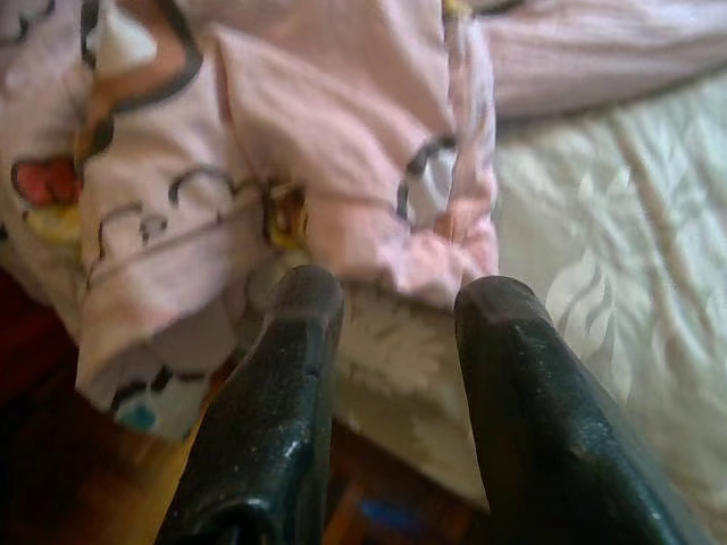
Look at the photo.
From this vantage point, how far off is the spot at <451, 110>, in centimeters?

29.4 centimeters

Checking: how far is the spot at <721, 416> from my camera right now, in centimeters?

29.6 centimeters

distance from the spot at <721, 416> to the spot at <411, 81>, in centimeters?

29.3 centimeters

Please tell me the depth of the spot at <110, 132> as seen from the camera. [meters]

0.251 meters

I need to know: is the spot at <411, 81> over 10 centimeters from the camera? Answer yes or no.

yes

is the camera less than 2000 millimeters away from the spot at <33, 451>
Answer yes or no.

yes

